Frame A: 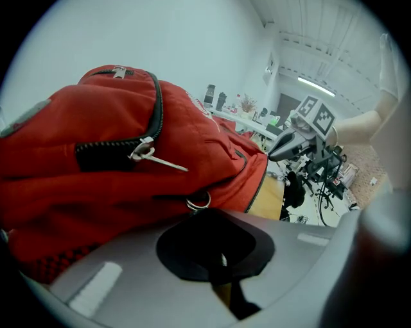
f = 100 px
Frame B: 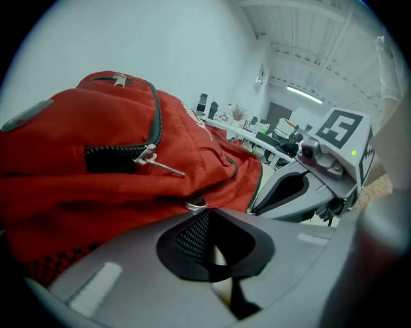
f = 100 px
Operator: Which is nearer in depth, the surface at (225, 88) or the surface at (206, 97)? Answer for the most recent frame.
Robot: The surface at (206, 97).
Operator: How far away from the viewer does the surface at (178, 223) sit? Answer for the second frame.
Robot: 73 millimetres.
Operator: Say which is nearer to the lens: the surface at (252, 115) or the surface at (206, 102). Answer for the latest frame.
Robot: The surface at (206, 102).
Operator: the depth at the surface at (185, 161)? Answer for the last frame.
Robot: 94 millimetres.
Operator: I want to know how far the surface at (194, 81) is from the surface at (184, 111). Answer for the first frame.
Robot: 1056 millimetres.
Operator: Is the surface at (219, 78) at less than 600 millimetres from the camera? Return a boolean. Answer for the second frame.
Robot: False
